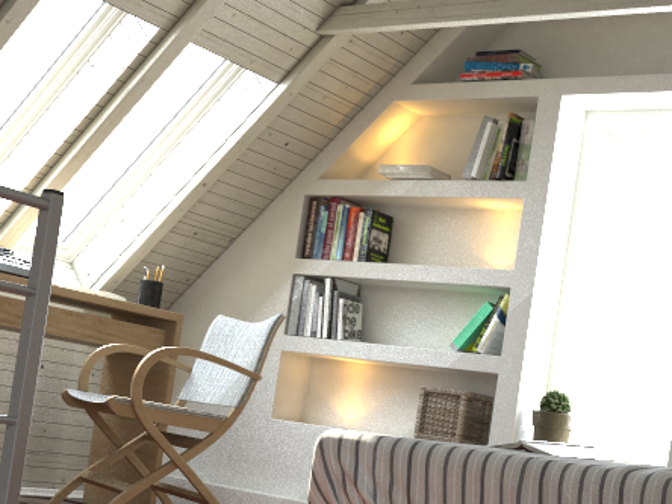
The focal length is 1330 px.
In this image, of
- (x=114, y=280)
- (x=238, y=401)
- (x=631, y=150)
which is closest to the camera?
(x=238, y=401)

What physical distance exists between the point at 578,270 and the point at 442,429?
2.59ft

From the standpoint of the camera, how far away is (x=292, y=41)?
4.99 m

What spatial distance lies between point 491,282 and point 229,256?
131 centimetres

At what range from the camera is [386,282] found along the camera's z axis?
5339 millimetres

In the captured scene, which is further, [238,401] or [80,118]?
[80,118]

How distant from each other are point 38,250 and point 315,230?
301 cm

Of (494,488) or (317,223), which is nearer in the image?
(494,488)

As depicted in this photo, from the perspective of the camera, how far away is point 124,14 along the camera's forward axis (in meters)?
4.74

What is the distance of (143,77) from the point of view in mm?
4702

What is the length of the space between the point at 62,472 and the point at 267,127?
65.0 inches

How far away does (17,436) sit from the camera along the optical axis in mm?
2525

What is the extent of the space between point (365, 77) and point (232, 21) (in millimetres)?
758

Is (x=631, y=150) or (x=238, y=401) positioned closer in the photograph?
(x=238, y=401)

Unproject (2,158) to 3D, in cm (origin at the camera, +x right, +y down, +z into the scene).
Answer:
(-123, -34, 499)

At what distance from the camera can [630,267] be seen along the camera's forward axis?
504cm

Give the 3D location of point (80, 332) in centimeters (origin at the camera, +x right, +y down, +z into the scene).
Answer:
(-93, 30, 488)

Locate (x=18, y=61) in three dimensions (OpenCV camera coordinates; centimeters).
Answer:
(-111, -66, 479)

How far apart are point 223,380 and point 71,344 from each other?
1293mm

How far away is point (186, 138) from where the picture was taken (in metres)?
5.36

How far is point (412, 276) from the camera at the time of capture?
5.18 meters

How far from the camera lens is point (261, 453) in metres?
5.46

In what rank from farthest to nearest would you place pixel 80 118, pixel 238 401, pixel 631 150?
pixel 631 150 → pixel 80 118 → pixel 238 401
